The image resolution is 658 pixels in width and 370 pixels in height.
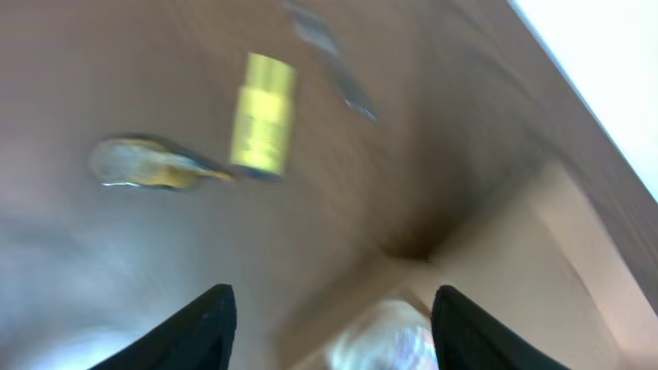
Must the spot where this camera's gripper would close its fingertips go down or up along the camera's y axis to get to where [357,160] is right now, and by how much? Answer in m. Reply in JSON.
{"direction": "up", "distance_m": 0.058}

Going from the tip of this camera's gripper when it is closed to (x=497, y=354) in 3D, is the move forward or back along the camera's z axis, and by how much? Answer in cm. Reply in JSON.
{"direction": "back", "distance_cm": 3.5}

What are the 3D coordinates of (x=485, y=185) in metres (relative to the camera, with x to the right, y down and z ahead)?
(0.172, 0.000, 0.370)

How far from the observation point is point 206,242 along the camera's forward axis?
299 millimetres

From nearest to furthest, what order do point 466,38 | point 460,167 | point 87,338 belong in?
point 87,338 < point 460,167 < point 466,38

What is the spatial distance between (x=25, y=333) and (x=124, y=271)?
0.082 m

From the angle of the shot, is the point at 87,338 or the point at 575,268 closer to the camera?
the point at 87,338

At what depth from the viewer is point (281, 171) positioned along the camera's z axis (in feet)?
1.056

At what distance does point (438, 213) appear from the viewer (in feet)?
1.159

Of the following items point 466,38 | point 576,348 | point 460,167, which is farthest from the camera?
point 466,38

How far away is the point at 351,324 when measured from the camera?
1.007 feet

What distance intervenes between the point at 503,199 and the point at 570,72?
0.652 feet

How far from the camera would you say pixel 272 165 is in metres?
0.321

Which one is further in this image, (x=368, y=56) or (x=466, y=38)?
(x=466, y=38)

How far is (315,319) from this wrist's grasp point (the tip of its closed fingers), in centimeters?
23.5

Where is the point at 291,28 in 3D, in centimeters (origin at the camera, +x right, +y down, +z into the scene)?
(-4.1, -16.2, 34.3)

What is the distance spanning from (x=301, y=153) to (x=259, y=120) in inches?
2.03

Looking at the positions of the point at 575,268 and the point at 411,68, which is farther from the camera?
the point at 411,68

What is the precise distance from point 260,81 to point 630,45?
1.315 feet

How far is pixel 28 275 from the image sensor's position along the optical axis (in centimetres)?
26.7

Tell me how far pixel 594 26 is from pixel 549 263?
28.1cm

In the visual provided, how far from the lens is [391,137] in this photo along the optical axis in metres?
0.352

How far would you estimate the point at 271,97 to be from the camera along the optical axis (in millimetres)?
328

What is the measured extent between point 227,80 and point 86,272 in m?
0.208

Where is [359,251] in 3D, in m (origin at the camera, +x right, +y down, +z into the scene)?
(0.028, 0.065, 0.329)

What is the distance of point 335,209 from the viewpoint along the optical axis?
329 millimetres

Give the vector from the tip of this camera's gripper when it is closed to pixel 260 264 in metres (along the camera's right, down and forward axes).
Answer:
(-0.064, 0.039, 0.212)
